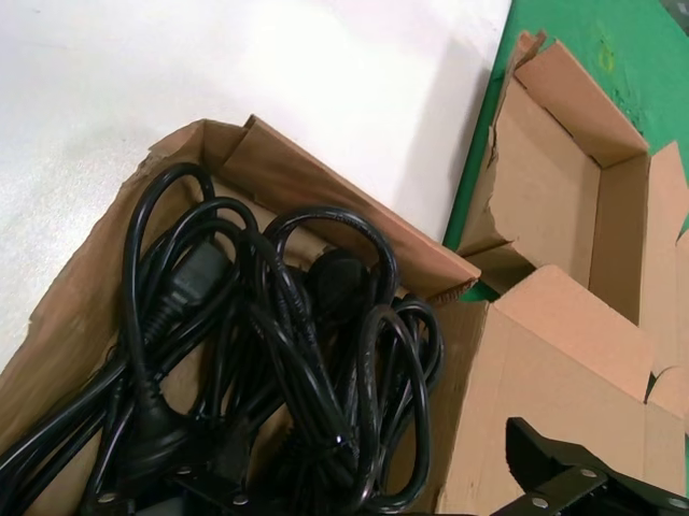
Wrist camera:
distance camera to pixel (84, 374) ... 8 in
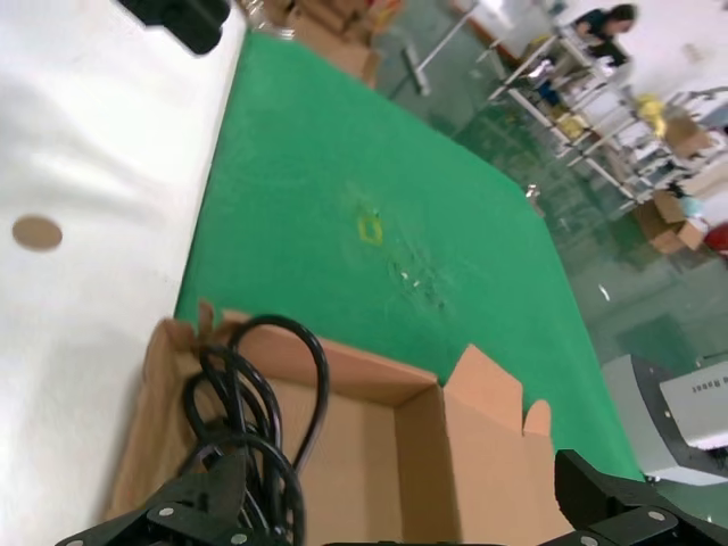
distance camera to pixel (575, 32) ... 157 in
